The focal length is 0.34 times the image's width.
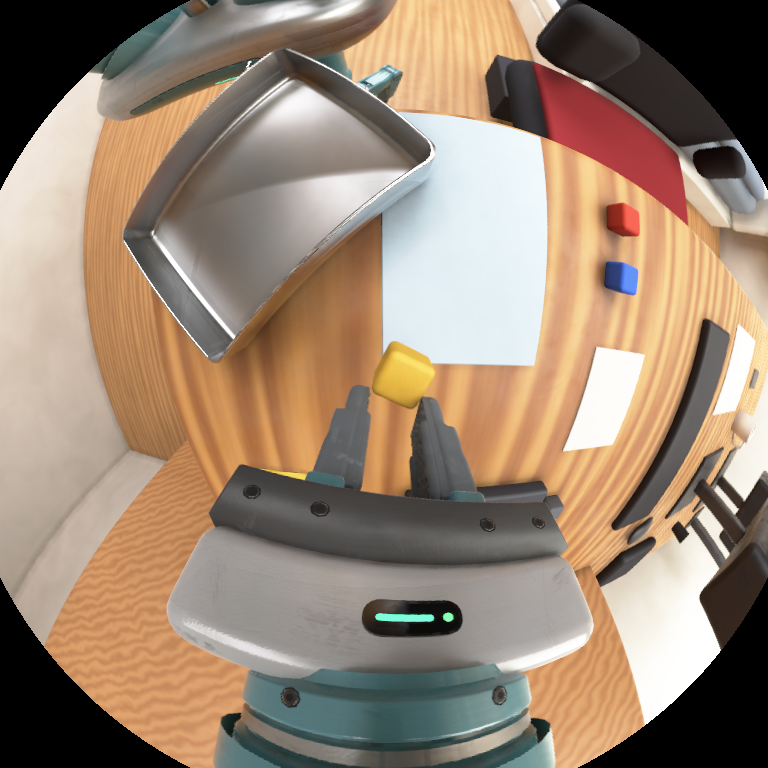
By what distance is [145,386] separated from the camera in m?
1.112

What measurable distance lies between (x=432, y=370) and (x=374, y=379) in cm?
3.3

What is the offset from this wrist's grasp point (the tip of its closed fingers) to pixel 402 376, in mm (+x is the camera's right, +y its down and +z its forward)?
(5, -20, -16)

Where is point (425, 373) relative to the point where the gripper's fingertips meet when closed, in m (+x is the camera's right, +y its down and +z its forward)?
(0.018, -0.022, -0.017)

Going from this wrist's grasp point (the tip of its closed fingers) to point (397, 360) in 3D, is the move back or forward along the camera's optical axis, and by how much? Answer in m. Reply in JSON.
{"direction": "back", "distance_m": 0.019}

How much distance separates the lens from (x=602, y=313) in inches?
7.40

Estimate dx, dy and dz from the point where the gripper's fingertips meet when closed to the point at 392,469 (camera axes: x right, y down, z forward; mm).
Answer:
(5, 74, 112)

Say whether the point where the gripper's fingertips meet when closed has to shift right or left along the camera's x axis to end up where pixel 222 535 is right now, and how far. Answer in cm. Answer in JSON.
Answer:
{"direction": "left", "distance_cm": 3.9}

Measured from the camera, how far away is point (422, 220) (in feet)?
0.546

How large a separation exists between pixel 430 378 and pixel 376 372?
0.032m

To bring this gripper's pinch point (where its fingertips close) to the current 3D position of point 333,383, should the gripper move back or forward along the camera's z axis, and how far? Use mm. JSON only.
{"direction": "forward", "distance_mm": 73}

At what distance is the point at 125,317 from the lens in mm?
934

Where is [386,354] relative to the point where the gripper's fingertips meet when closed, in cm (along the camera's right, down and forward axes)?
(-0.3, -3.3, -0.9)

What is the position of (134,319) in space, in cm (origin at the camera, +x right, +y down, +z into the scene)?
(-140.3, -36.3, 94.2)

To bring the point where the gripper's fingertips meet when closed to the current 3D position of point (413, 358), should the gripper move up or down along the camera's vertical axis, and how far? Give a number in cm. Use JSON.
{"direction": "up", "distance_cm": 3.0}

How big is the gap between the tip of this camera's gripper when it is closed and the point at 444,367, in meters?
0.086

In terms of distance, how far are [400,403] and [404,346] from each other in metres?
0.034

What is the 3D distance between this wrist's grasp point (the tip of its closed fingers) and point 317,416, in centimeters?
11.2

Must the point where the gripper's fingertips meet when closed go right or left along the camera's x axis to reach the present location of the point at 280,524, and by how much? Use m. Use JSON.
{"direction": "left", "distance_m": 0.027}

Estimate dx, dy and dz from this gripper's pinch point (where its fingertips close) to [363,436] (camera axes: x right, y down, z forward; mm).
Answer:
(-13, 5, -49)
